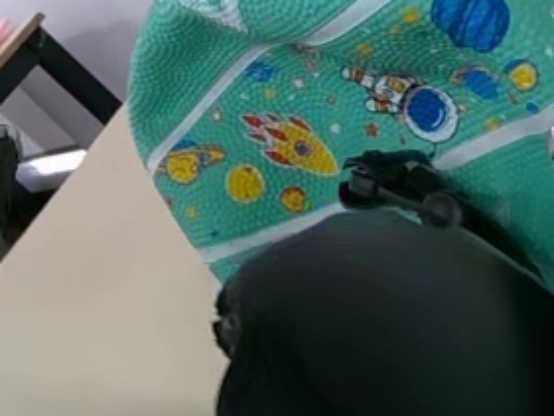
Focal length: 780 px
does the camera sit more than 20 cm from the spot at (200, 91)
Yes
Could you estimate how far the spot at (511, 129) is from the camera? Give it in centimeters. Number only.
21.4
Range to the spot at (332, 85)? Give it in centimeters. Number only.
25.2
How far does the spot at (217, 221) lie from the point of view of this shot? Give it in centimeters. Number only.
28.0
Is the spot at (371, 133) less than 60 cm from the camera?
Yes
